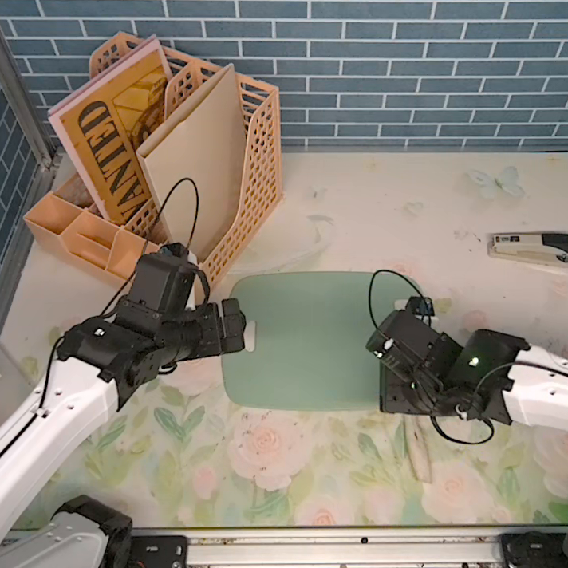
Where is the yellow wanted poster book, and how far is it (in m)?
(102, 123), 0.924 m
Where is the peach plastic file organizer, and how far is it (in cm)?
(120, 45), 104.8 cm
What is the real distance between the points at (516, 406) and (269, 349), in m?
0.471
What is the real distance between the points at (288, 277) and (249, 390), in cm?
21.5
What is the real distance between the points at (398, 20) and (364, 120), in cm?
23.4
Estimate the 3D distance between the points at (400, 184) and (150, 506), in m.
0.735
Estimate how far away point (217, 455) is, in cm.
84.7
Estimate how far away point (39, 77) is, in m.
1.125
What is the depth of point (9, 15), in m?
1.026
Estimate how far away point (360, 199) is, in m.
1.162
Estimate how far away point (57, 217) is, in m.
1.067
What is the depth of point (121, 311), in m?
0.622
